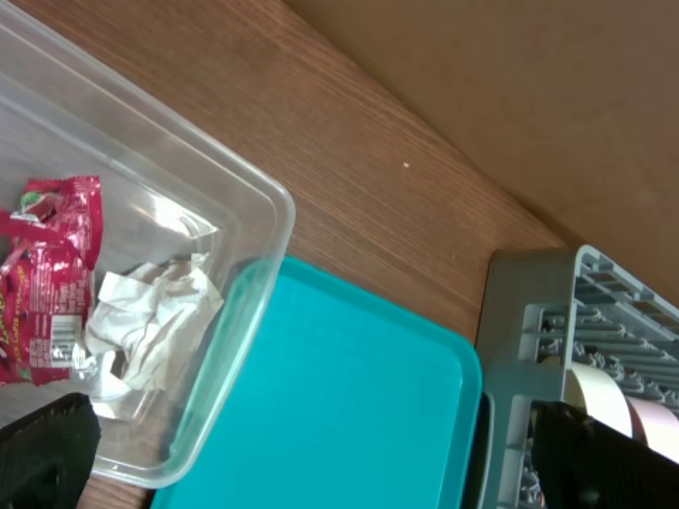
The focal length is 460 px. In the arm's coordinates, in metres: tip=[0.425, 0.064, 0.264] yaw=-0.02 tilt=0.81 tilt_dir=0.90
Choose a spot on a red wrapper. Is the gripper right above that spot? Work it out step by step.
Red wrapper: pixel (37, 306)
Spot straight below the gripper: (114, 354)
Error right in the image ≈ -0.047 m
Error up in the image ≈ 0.030 m
Image right, in the arm's axes = (cos(yaw), sin(yaw)) = (cos(-0.02), sin(-0.02)) = (1.000, -0.020)
Image up, in the arm's axes = (-sin(yaw), cos(yaw)) = (0.020, 1.000)
Move = error right × image right + error up × image up = -0.047 × (1.000, -0.020) + 0.030 × (0.020, 1.000) = (-0.046, 0.031) m
Goal = tip + move = (0.425, 0.064) + (-0.046, 0.031) = (0.379, 0.095) m
Distance to move = √((-0.046)² + 0.031²) = 0.055 m
Lined up (within 0.02 m)? 0.055 ≥ 0.02, so no
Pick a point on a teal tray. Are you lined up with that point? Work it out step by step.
Teal tray: pixel (341, 433)
Spot straight below the gripper: (114, 354)
Error right in the image ≈ 0.198 m
Error up in the image ≈ -0.074 m
Image right, in the arm's axes = (cos(yaw), sin(yaw)) = (cos(-0.02), sin(-0.02)) = (1.000, -0.020)
Image up, in the arm's axes = (-sin(yaw), cos(yaw)) = (0.020, 1.000)
Move = error right × image right + error up × image up = 0.198 × (1.000, -0.020) + (-0.074) × (0.020, 1.000) = (0.197, -0.078) m
Goal = tip + move = (0.425, 0.064) + (0.197, -0.078) = (0.622, -0.014) m
Distance to move = √(0.197² + (-0.078)²) = 0.212 m
Lined up (within 0.02 m)? 0.212 ≥ 0.02, so no
